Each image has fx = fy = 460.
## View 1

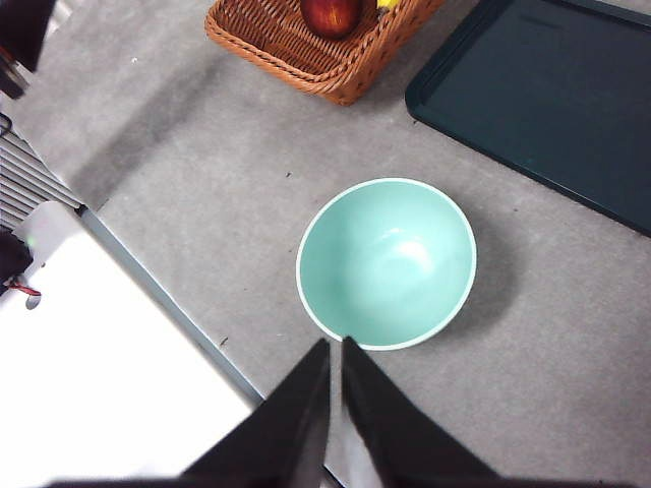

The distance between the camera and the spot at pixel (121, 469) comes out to 361 millimeters.
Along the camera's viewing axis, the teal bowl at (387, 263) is 353 millimeters out.
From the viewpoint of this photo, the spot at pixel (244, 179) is 437 millimeters away.
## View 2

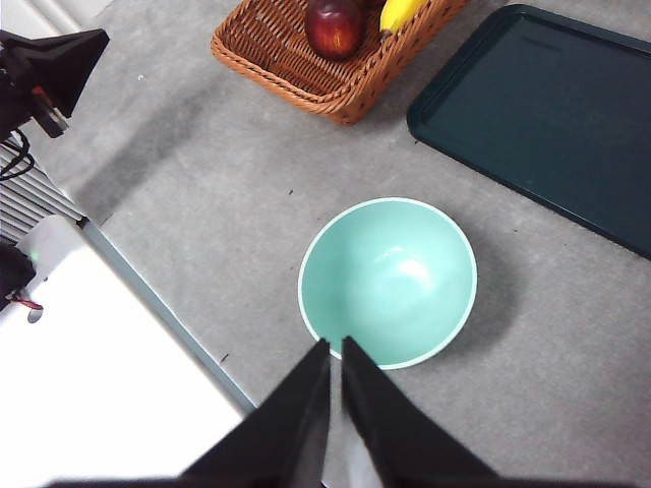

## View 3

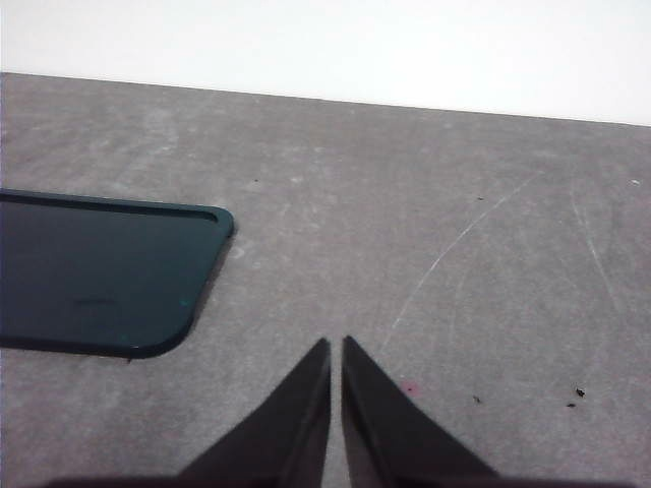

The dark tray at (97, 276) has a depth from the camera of 311 millimeters.
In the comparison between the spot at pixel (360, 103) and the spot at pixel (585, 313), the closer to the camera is the spot at pixel (585, 313).
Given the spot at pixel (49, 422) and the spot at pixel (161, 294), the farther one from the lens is the spot at pixel (161, 294).
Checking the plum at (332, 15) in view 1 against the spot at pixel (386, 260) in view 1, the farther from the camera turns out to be the plum at (332, 15) in view 1.
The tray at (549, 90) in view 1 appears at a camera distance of 366 millimeters.
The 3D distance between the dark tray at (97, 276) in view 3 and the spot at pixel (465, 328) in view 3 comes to 248 millimeters.
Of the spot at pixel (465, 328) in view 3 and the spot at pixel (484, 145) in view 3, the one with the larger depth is the spot at pixel (484, 145) in view 3.
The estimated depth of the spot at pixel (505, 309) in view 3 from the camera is 318 millimeters.
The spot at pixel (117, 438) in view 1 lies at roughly 373 millimeters from the camera.
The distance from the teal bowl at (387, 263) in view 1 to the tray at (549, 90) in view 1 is 189 millimeters.
